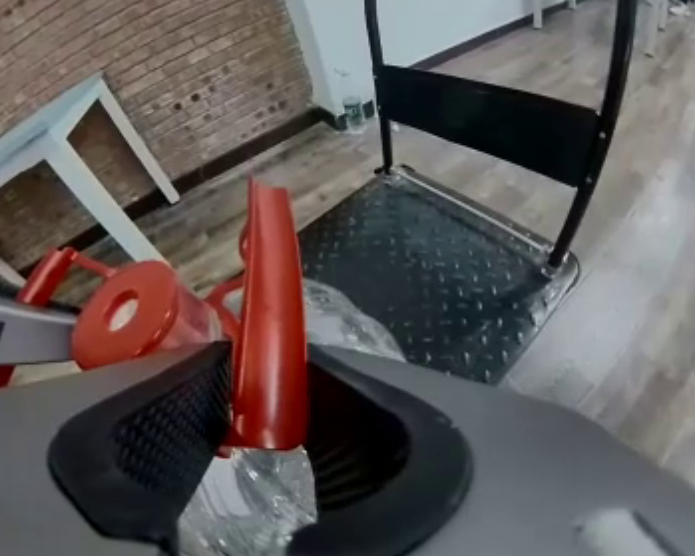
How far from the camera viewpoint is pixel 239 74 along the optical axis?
1095mm

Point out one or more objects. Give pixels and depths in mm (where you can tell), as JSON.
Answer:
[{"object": "white table", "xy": [54, 134], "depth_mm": 372}, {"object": "handle", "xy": [269, 291]}]

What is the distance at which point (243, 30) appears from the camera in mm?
964

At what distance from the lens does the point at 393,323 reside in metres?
0.64

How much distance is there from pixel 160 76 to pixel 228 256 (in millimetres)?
851

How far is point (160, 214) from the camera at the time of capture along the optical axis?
1.27m

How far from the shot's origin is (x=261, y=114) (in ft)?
4.23

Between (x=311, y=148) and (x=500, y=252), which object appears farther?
(x=311, y=148)

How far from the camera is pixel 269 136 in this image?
138.2 centimetres

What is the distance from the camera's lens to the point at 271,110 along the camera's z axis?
1302 mm

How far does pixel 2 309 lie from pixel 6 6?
1.49 meters

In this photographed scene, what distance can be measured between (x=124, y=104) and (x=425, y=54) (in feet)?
5.61

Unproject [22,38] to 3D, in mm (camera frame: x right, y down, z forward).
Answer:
(-1216, -870, 462)

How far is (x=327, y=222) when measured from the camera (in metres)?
0.82

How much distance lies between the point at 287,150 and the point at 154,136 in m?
0.67

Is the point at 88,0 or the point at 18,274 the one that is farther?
the point at 18,274

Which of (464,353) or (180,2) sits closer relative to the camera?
(464,353)

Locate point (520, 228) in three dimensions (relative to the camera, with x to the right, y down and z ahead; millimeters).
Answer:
(408, -98, 690)
